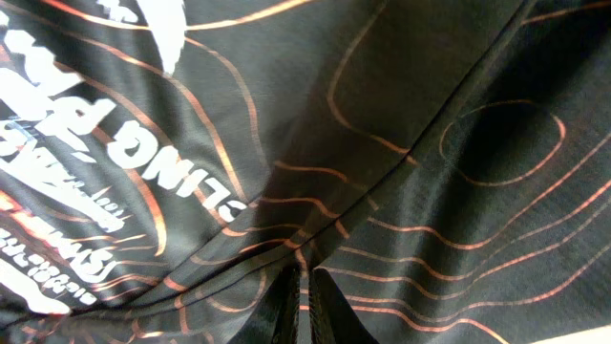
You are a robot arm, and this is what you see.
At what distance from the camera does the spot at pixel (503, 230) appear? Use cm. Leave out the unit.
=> 9.0
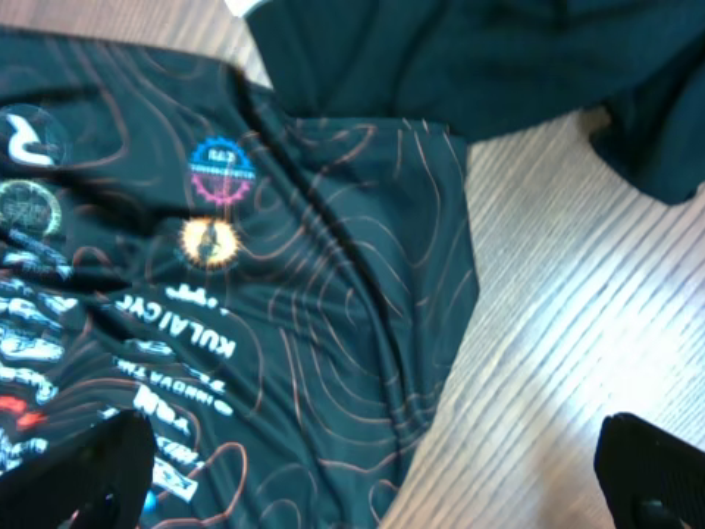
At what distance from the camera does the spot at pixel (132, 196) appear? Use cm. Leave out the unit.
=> 32.7
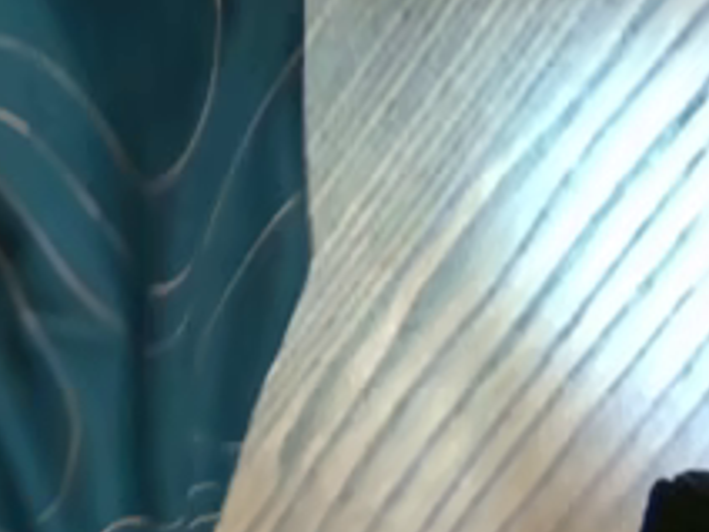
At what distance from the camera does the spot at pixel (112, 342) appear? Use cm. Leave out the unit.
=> 26.2
